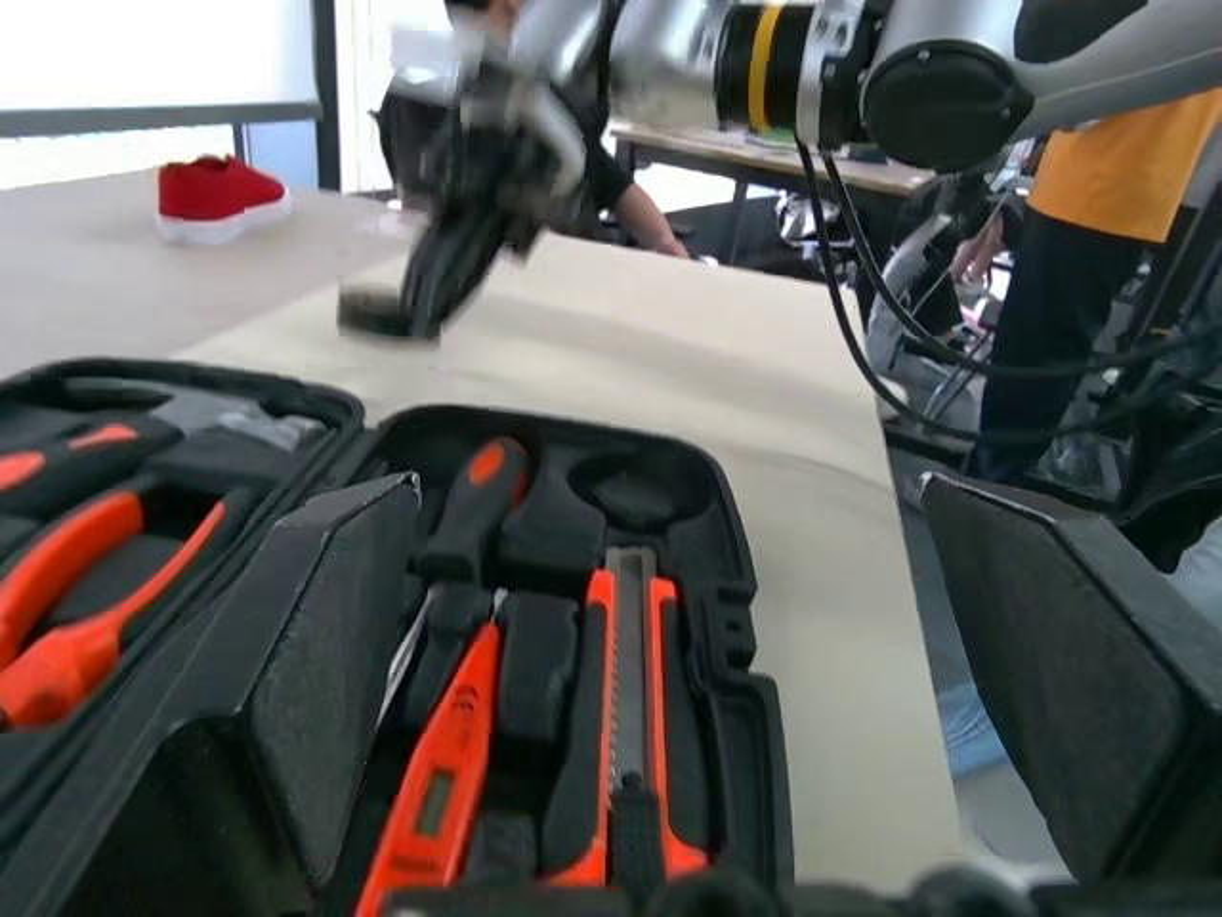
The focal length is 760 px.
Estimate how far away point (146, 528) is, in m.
0.235
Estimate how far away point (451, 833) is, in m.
0.157
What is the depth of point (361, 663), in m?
0.079
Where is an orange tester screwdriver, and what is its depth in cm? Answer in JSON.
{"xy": [422, 849], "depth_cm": 15.3}
